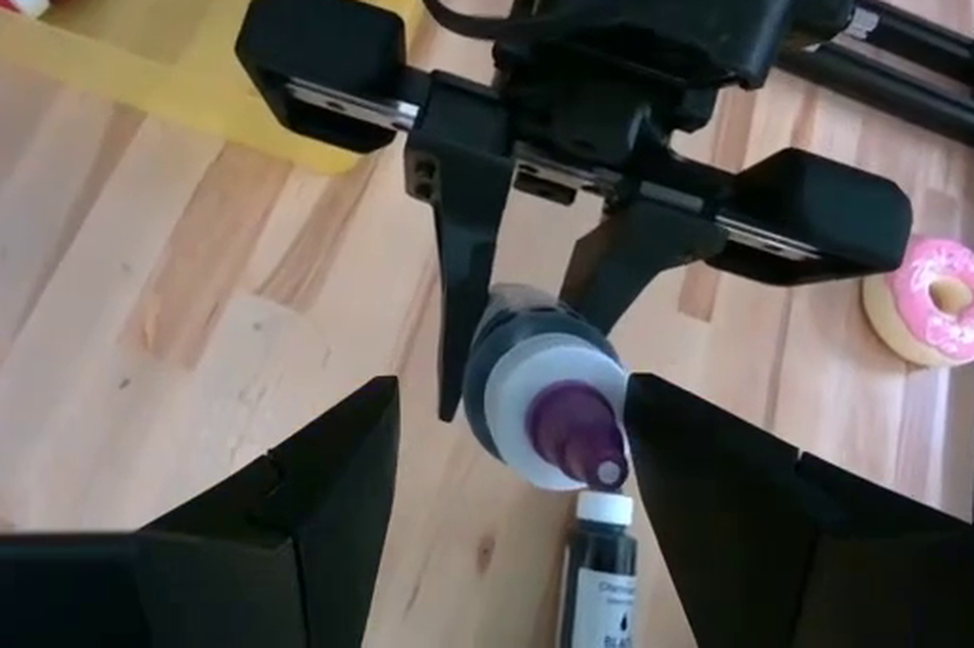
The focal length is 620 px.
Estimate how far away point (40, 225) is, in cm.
32.3
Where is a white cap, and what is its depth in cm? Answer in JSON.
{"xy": [606, 507], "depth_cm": 30.2}
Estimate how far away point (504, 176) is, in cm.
16.4
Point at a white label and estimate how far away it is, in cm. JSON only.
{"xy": [606, 601], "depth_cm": 28.6}
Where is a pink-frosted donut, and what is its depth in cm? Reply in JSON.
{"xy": [933, 305], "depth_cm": 36.9}
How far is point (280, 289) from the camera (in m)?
0.34
